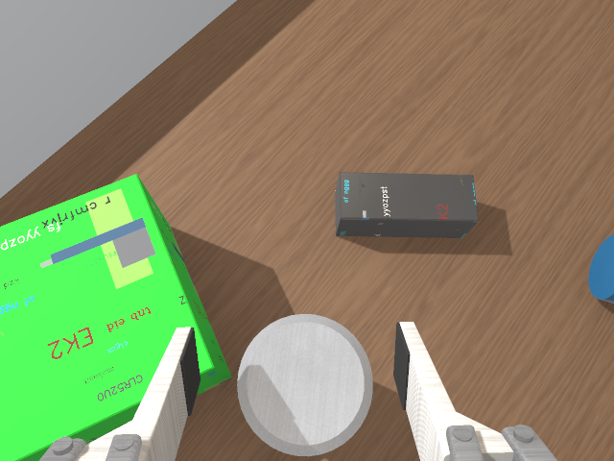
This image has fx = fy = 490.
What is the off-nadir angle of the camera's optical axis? 20°.
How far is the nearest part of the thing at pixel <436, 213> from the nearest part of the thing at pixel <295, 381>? 0.08 m.
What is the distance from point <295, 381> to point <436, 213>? 0.18 m.
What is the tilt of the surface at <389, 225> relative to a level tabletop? 90°.
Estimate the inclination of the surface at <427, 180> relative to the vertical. 89°.
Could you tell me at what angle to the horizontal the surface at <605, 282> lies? 90°.
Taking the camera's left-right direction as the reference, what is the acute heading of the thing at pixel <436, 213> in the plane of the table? 0°.
